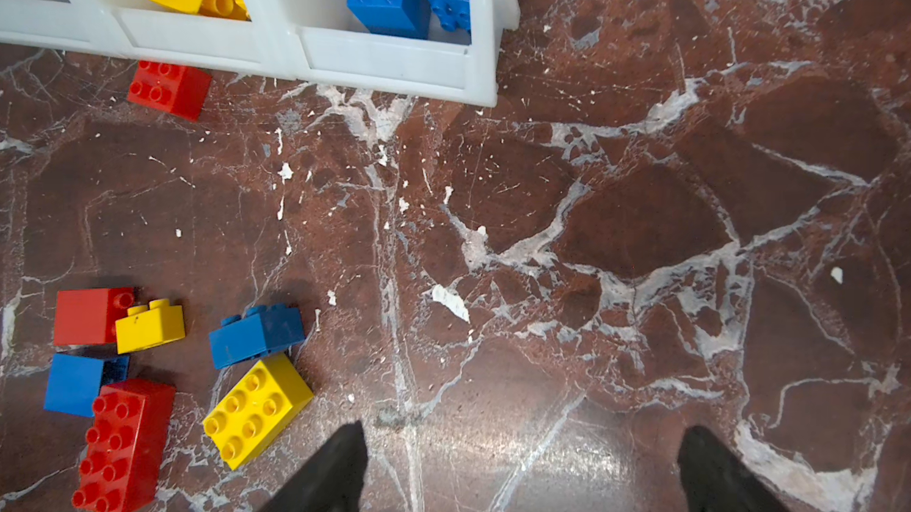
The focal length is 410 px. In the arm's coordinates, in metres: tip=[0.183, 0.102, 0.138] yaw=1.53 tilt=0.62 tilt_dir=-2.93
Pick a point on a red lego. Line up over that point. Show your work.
Red lego: at (135, 405)
Going straight down, the gripper lands at: (556, 340)
Offset right in the picture ≈ -0.242 m
Offset up in the picture ≈ -0.037 m
Picture right, in the arm's axes = (cos(yaw), sin(yaw)) = (cos(1.53), sin(1.53)) = (0.041, 0.999)
Picture up, in the arm's axes = (-sin(yaw), cos(yaw)) = (-0.999, 0.041)
Move = offset right * picture right + offset up * picture up = -0.242 * (0.041, 0.999) + (-0.037) * (-0.999, 0.041) = (0.027, -0.243) m
Goal = tip + move = (0.183, 0.102) + (0.027, -0.243) = (0.210, -0.141) m
Length of the move = sqrt(0.027^2 + (-0.243)^2) = 0.244 m
Lined up to begin with (within 0.02 m)? 0.244 >= 0.02, so no
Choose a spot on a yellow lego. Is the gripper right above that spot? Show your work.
Yellow lego: at (269, 397)
Going straight down, the gripper lands at: (556, 340)
Offset right in the picture ≈ -0.153 m
Offset up in the picture ≈ -0.028 m
Picture right, in the arm's axes = (cos(yaw), sin(yaw)) = (cos(1.53), sin(1.53)) = (0.041, 0.999)
Picture up, in the arm's axes = (-sin(yaw), cos(yaw)) = (-0.999, 0.041)
Move = offset right * picture right + offset up * picture up = -0.153 * (0.041, 0.999) + (-0.028) * (-0.999, 0.041) = (0.022, -0.154) m
Goal = tip + move = (0.183, 0.102) + (0.022, -0.154) = (0.205, -0.052) m
Length of the move = sqrt(0.022^2 + (-0.154)^2) = 0.156 m
Lined up (within 0.02 m)? 0.156 >= 0.02, so no
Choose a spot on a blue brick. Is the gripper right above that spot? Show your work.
Blue brick: at (387, 3)
Going straight down, the gripper lands at: (556, 340)
Offset right in the picture ≈ -0.082 m
Offset up in the picture ≈ 0.166 m
Picture right, in the arm's axes = (cos(yaw), sin(yaw)) = (cos(1.53), sin(1.53)) = (0.041, 0.999)
Picture up, in the arm's axes = (-sin(yaw), cos(yaw)) = (-0.999, 0.041)
Move = offset right * picture right + offset up * picture up = -0.082 * (0.041, 0.999) + 0.166 * (-0.999, 0.041) = (-0.169, -0.075) m
Goal = tip + move = (0.183, 0.102) + (-0.169, -0.075) = (0.014, 0.027) m
Length of the move = sqrt((-0.169)^2 + (-0.075)^2) = 0.185 m
Lined up (within 0.02 m)? 0.185 >= 0.02, so no
